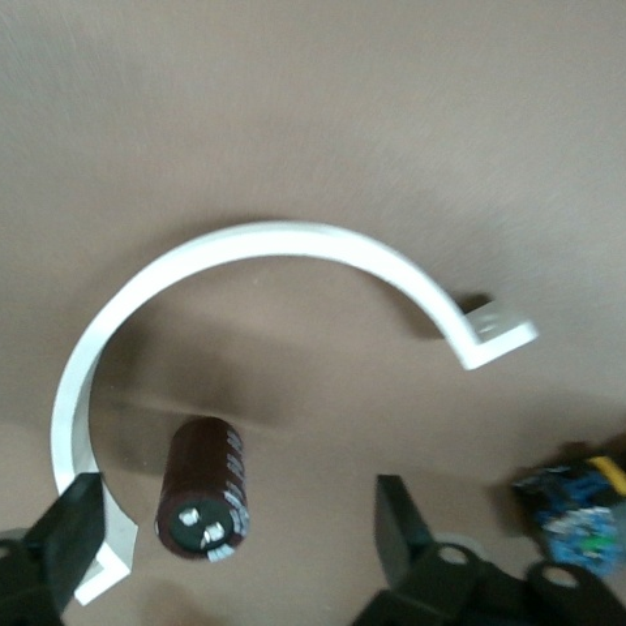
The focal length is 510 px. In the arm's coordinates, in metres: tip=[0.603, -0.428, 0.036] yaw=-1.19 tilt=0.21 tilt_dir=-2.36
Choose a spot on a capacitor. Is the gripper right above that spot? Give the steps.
Capacitor: pixel (204, 489)
Where the gripper would land: (239, 509)
Error right in the image ≈ -0.010 m
Error up in the image ≈ 0.013 m
Image right, in the arm's axes = (cos(yaw), sin(yaw)) = (cos(-1.19), sin(-1.19)) = (0.372, -0.928)
Image up, in the arm's axes = (-sin(yaw), cos(yaw)) = (0.928, 0.372)
Move = error right * image right + error up * image up = -0.010 * (0.372, -0.928) + 0.013 * (0.928, 0.372) = (0.008, 0.014) m
Goal = tip + move = (0.603, -0.428) + (0.008, 0.014) = (0.611, -0.414) m
Distance to move = sqrt(0.008^2 + 0.014^2) = 0.016 m
Lined up (within 0.02 m)? 0.016 < 0.02, so yes
